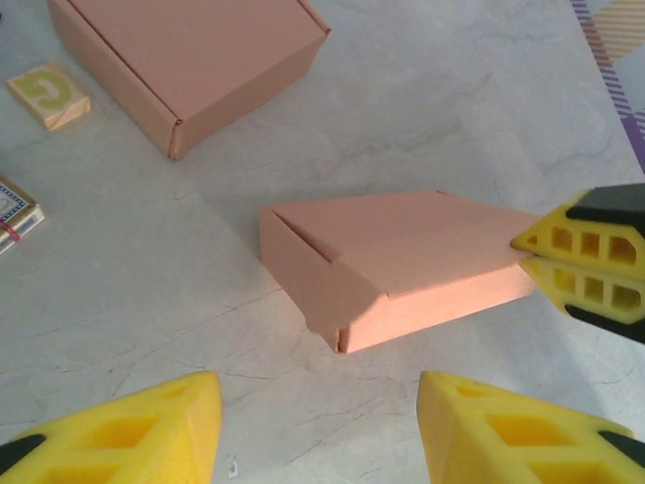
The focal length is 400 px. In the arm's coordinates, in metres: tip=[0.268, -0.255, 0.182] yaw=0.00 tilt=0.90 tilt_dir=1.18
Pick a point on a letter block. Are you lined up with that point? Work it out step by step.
Letter block: pixel (49, 93)
Where the gripper would land if lowered straight down: (197, 393)
Offset right in the image ≈ -0.104 m
Offset up in the image ≈ 0.164 m
Image right, in the arm's axes = (cos(yaw), sin(yaw)) = (cos(0.00), sin(0.00)) = (1.000, 0.000)
Image up, in the arm's axes = (-sin(yaw), cos(yaw)) = (0.000, 1.000)
Move = offset right × image right + offset up × image up = -0.104 × (1.000, 0.000) + 0.164 × (0.000, 1.000) = (-0.104, 0.164) m
New position = tip + move = (0.268, -0.255) + (-0.104, 0.164) = (0.164, -0.091) m
Distance to move = √((-0.104)² + 0.164²) = 0.194 m
Lined up (within 0.02 m)? 0.194 ≥ 0.02, so no
